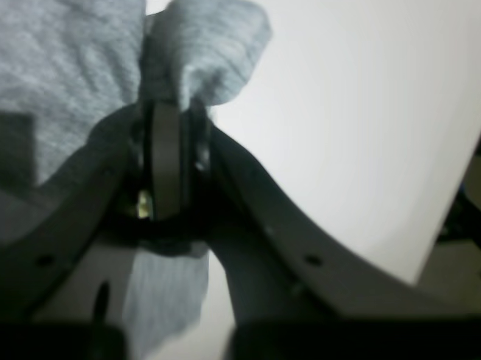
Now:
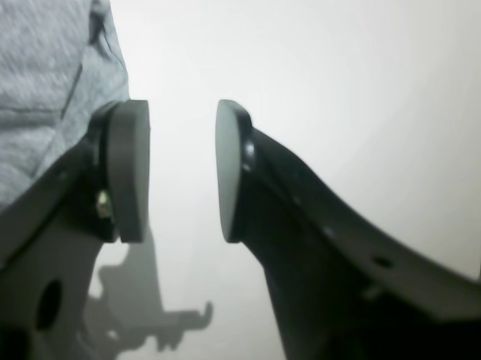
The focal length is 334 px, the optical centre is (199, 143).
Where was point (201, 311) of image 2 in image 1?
out of view
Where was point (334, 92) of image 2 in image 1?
hidden
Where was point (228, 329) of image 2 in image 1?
out of view
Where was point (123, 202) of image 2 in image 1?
on the gripper
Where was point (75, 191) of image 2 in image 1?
on the gripper
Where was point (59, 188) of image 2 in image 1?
on the gripper
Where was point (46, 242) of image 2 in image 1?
on the gripper
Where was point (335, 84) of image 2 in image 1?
hidden
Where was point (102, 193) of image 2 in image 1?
on the gripper
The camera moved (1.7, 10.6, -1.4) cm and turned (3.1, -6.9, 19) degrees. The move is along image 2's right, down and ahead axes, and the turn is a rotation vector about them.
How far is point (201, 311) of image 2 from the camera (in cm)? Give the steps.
Match in image 1: out of view, so can't triangulate
Depth by eye ≈ 23.3 cm
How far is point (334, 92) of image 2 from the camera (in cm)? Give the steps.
Match in image 1: hidden, so can't triangulate
Depth by eye ≈ 28.1 cm
